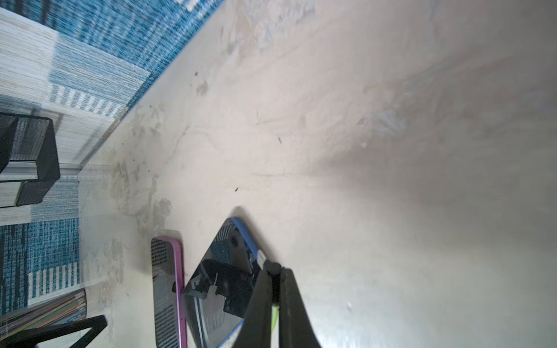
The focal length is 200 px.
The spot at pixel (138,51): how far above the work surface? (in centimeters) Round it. 2cm
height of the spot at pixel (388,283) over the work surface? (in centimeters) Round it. 0cm
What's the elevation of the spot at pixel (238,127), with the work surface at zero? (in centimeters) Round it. 0cm
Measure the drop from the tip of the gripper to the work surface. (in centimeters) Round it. 6cm
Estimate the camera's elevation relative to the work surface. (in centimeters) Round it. 14cm
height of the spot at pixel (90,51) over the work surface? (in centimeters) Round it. 7cm
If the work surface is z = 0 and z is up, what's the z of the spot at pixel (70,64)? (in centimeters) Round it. 8cm
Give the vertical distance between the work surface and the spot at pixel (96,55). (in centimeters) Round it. 6cm
